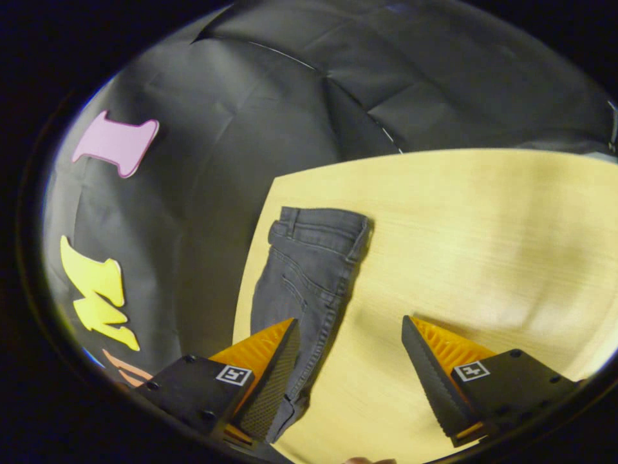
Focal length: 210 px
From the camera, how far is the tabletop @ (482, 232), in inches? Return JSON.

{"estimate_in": 4}

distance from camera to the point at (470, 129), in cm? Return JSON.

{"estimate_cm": 42}

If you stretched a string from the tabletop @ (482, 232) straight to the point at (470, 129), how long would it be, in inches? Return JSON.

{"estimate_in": 24}

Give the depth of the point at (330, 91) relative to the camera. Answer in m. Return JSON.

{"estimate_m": 0.49}

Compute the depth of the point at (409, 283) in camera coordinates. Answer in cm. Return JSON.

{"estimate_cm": 14}

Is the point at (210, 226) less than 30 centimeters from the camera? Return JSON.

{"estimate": false}

